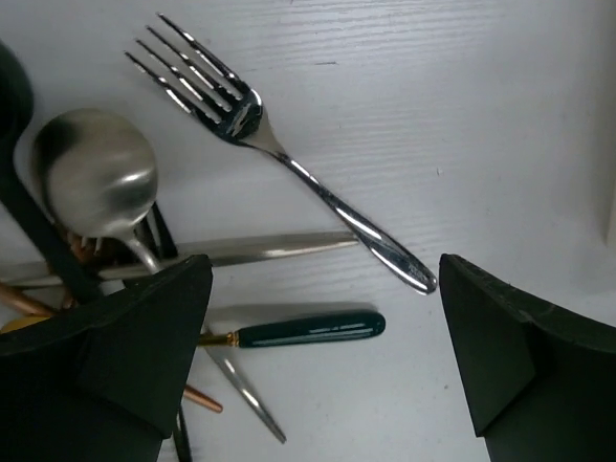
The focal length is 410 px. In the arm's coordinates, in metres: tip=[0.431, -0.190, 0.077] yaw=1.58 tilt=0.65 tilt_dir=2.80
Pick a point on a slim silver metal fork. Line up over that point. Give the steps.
Slim silver metal fork: at (302, 172)
Where the gripper would land: (295, 218)
Error right in the picture ≈ 0.003 m
Error up in the picture ≈ 0.024 m
Picture right, in the arm's axes = (cos(yaw), sin(yaw)) = (cos(1.58), sin(1.58)) = (-0.009, 1.000)
Picture up, in the arm's axes = (-sin(yaw), cos(yaw)) = (-1.000, -0.009)
Move = error right × picture right + error up × picture up = 0.003 × (-0.009, 1.000) + 0.024 × (-1.000, -0.009) = (-0.024, 0.003) m
Target = tip + move = (0.431, -0.190) + (-0.024, 0.003) = (0.407, -0.187) m
Distance to move = √((-0.024)² + 0.003²) = 0.024 m
Lined up already (within 0.02 m)? 0.024 ≥ 0.02, so no
